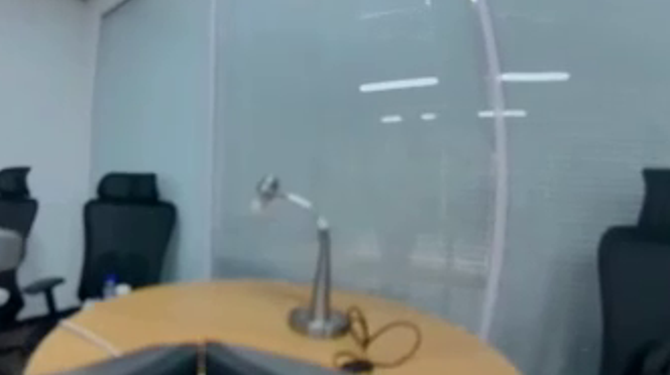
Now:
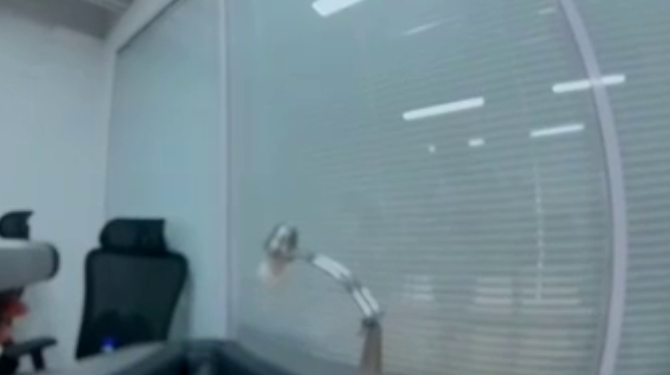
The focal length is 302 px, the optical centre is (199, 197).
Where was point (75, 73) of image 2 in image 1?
[60, 35]
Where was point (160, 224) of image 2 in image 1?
[152, 178]
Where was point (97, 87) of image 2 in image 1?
[81, 49]
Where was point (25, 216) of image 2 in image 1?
[23, 172]
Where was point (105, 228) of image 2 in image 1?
[102, 181]
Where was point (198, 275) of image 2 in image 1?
[185, 220]
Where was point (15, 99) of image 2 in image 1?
[3, 60]
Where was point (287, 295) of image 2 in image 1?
[261, 232]
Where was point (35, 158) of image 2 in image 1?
[24, 117]
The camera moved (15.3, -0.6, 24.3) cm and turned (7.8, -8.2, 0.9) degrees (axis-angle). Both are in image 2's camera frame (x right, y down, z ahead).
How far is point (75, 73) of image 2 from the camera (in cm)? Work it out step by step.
Match in image 1: (60, 35)
Lens distortion: too large to triangulate
Depth ≈ 205.3 cm
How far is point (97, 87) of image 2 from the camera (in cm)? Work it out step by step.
Match in image 1: (81, 49)
Lens distortion: too large to triangulate
Depth ≈ 213.7 cm
